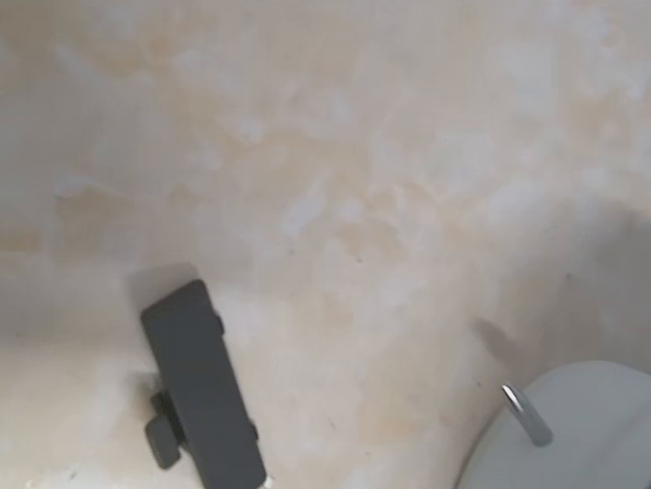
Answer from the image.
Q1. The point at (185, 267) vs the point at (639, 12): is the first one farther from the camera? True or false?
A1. False

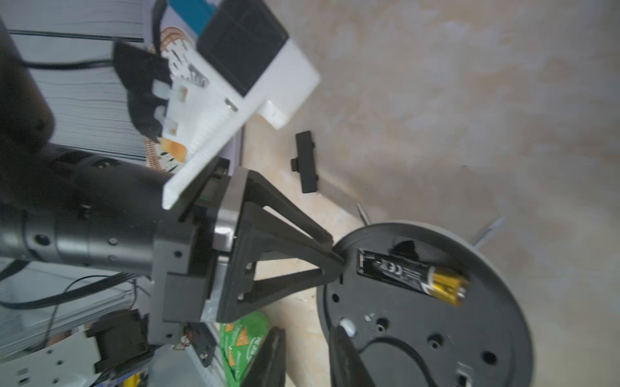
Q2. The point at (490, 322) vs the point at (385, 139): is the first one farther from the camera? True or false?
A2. False

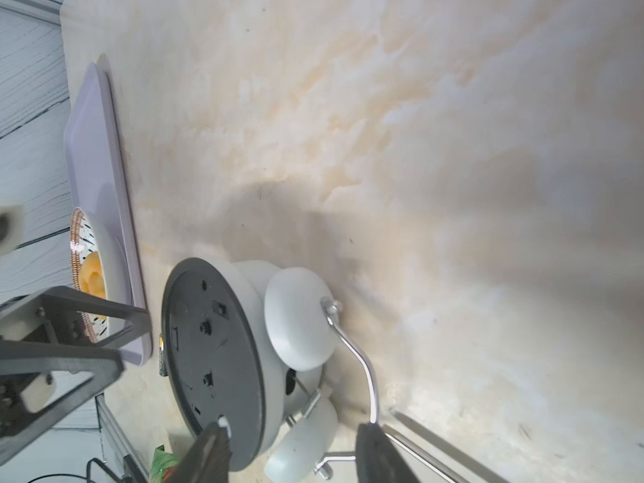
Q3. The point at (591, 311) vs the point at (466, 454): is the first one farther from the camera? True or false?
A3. False

